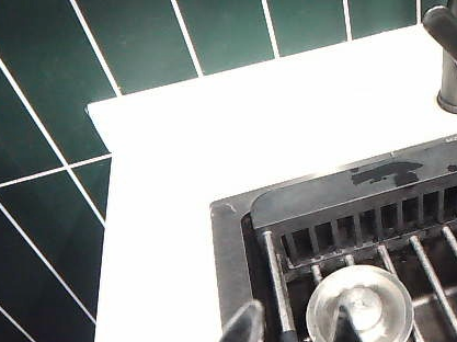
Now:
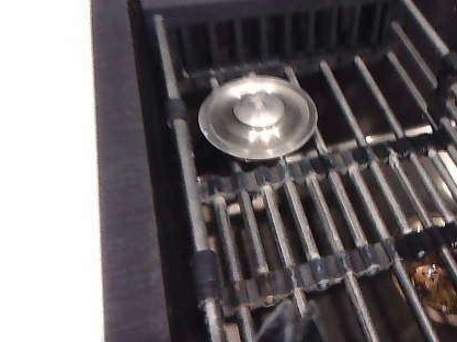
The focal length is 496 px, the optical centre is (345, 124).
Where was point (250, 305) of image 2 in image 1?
out of view
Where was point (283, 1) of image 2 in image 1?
[372, 200]
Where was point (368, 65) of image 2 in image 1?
[456, 232]
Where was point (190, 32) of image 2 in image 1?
[293, 236]
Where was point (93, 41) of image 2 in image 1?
[217, 271]
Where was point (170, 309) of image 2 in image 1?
out of view
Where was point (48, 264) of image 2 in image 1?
out of view
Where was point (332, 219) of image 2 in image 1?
out of view
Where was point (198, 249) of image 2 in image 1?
out of view
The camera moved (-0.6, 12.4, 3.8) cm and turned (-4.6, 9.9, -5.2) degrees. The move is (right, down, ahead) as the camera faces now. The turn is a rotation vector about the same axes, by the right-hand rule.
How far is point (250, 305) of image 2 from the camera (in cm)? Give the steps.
In image 1: out of view, so can't triangulate
Depth ~ 28.1 cm
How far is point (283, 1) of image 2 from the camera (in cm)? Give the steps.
In image 1: (372, 200)
Lens distortion: small
Corrected for the turn = (372, 200) rotated by (4.6, -9.9, 5.2) degrees = (281, 158)
Disparity in y = 158 - 1 = 157 px
Pixels from centre = 158 - 124 = 34 px
Depth = (focal length * move down - pixels from centre * move ahead) / disparity = (496 * 12.4 - 34 * 3.8) / 157 = (6150.4 - 129.2) / 157 = 6021.2 / 157 = 38.4 cm
